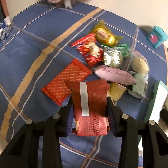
The real width of the pink-purple packet at <115, 76> is roughly 3.3 cm.
From the camera's viewpoint, the farther of the pink-purple packet at <115, 76> and the yellow wrapped sweet at <105, 35> is the yellow wrapped sweet.
Measured from the camera, the farther of the red bag at <90, 50> and the dark red snack packet at <90, 107> is the red bag.
The distance between the lens and the blue checked tablecloth at <21, 56> is 22.6 cm.
